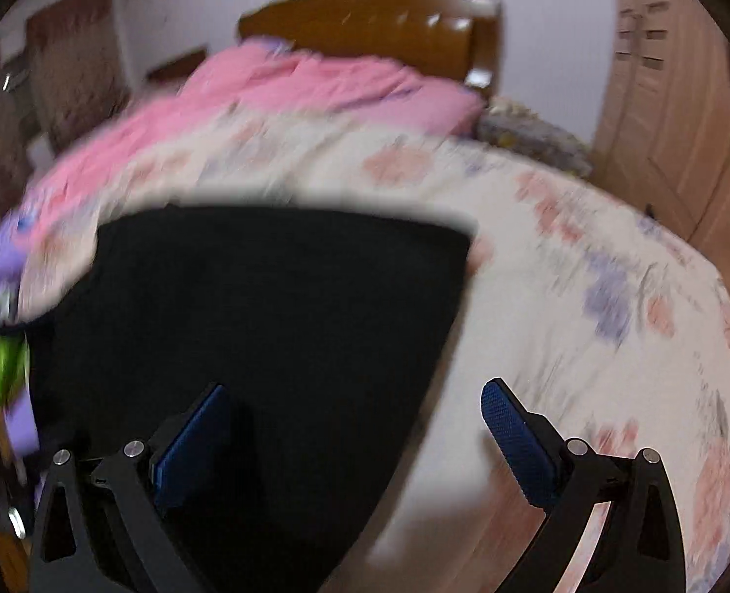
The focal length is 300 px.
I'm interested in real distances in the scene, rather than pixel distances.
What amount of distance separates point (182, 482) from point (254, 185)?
1.106ft

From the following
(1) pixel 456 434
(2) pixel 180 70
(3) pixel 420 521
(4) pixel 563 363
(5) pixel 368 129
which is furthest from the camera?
(2) pixel 180 70

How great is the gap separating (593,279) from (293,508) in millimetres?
290

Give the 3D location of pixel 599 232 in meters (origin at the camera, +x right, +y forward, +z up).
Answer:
(0.269, 0.265, 0.074)

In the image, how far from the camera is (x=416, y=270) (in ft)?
0.553

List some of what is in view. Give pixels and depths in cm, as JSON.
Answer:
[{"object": "quilt", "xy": [577, 268], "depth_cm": 23.1}, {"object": "pants", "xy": [257, 342], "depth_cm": 13.8}]

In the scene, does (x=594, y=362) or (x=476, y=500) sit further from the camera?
(x=594, y=362)

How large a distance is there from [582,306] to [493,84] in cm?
157.2

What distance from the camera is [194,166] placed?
41.5 cm

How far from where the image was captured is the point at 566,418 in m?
0.152

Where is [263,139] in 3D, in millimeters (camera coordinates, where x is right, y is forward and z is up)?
(-167, 435, 262)

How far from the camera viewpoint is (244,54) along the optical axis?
1.176m

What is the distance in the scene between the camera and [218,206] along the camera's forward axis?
0.201 m

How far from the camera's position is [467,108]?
3.360ft

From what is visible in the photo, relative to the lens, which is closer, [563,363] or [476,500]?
[476,500]

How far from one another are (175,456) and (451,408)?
144 millimetres

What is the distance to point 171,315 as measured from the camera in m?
0.148

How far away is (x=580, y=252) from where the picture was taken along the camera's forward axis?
0.803 ft
